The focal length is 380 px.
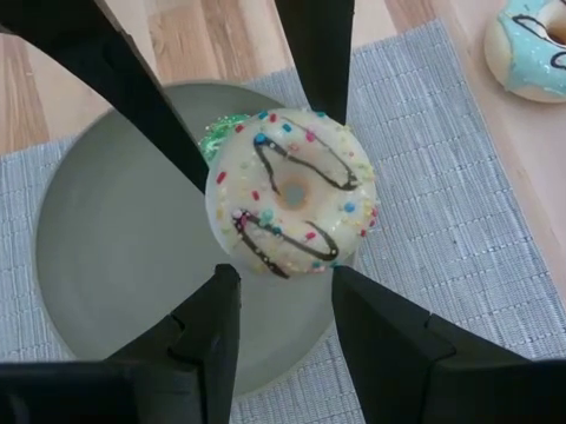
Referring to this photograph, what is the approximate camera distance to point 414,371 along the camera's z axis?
2.55 inches

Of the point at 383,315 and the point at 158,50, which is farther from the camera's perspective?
the point at 158,50

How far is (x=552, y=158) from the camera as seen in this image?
259mm

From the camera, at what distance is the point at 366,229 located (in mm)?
104

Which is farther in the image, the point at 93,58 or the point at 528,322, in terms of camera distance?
the point at 528,322

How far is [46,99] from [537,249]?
0.354 meters

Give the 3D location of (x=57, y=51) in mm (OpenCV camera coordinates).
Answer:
(-52, -37, 84)

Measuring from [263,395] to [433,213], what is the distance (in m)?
0.155

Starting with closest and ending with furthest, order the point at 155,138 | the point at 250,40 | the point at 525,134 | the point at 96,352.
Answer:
1. the point at 155,138
2. the point at 96,352
3. the point at 525,134
4. the point at 250,40

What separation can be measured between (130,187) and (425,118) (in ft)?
0.672

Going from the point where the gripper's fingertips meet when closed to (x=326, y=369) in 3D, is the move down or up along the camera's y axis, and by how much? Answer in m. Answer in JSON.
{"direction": "down", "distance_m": 0.075}

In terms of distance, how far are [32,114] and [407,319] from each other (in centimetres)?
30.6

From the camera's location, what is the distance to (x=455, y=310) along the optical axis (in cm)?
23.8

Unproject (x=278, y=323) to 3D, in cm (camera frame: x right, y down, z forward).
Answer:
(-0.3, 6.7, 22.9)

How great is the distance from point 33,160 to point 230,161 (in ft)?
0.765

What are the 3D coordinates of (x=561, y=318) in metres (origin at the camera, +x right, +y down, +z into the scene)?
(0.163, 0.063, 0.237)

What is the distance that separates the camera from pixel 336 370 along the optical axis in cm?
23.1

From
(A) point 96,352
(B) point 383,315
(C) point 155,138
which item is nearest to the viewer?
(B) point 383,315

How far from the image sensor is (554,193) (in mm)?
254

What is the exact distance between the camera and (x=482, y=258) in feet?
0.804

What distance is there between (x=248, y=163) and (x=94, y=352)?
0.180 meters

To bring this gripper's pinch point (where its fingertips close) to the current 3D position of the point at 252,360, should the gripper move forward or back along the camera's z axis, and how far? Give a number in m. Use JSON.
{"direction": "forward", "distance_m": 0.111}

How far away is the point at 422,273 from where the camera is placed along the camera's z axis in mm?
243

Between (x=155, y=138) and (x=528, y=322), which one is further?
(x=528, y=322)

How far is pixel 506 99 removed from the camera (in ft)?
0.881

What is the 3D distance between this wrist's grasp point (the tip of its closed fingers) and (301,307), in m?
0.127

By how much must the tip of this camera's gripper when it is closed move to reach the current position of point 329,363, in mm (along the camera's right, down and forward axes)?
(27, 72, 122)
